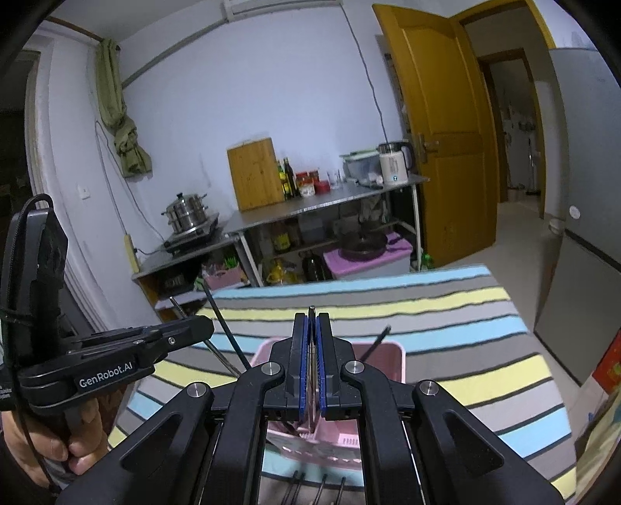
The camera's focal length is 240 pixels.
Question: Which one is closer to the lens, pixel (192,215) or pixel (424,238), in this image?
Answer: Pixel (192,215) is closer.

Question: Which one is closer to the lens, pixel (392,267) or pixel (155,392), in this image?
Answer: Pixel (155,392) is closer.

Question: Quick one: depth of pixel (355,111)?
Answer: Roughly 1.40 metres from the viewpoint.

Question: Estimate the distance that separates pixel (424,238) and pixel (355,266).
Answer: Straight line: 0.58 metres.

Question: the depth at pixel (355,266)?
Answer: It's roughly 1.35 metres from the lens.

